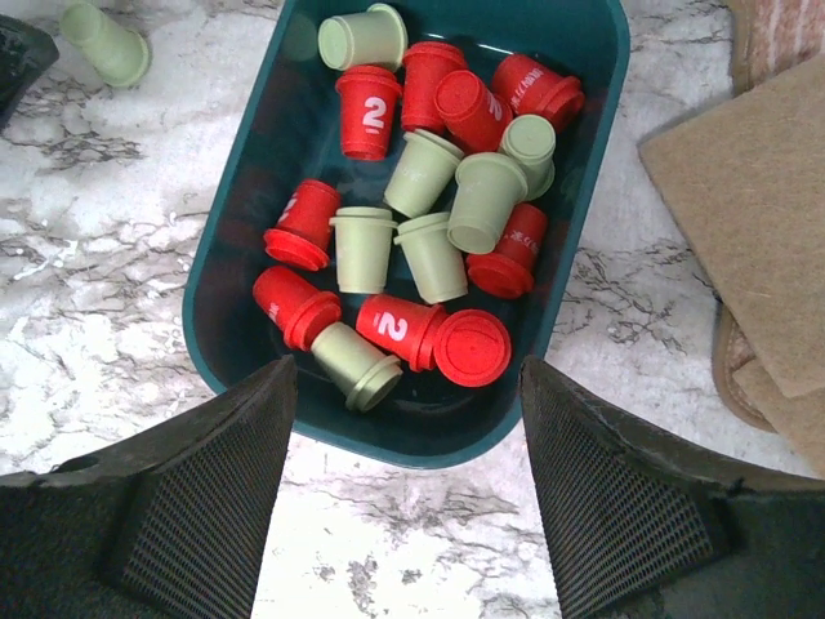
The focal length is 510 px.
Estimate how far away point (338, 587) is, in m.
0.277
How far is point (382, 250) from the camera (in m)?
0.264
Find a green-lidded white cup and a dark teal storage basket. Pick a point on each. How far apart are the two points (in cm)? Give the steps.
Green-lidded white cup: pixel (428, 161), depth ≈ 26.0 cm
Dark teal storage basket: pixel (433, 424), depth ≈ 26.8 cm
Difference in the image plane ≈ 13.7 cm
Depth difference = 26.8 - 26.0 = 0.8 cm
Total distance = √(difference in the image plane² + depth difference²) = √(13.7² + 0.8²) = 13.7 cm
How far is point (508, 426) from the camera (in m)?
0.212
